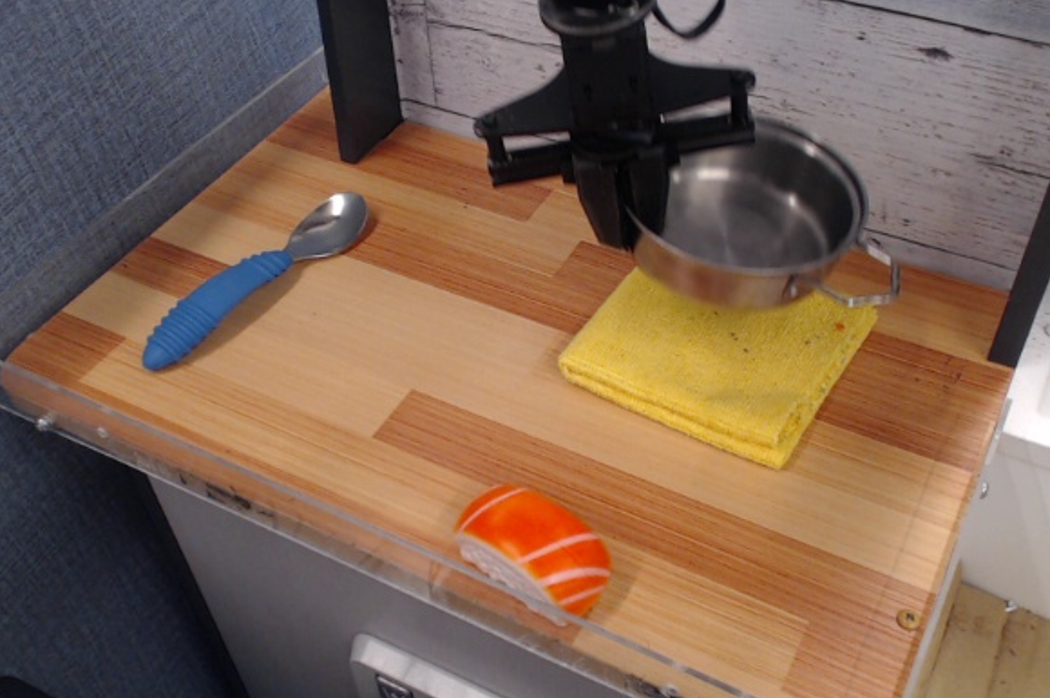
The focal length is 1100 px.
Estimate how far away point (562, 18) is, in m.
0.363
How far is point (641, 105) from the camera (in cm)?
39.3
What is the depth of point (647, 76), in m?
0.384
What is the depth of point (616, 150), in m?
0.416
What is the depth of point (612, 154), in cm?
41.7
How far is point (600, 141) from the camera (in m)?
0.418
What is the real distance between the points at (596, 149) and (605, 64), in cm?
4.3
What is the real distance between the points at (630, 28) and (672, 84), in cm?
4.7
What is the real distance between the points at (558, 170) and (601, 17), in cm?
7.5
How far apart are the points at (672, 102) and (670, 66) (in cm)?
2.2
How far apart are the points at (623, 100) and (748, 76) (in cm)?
4.8
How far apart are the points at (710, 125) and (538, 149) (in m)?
0.066
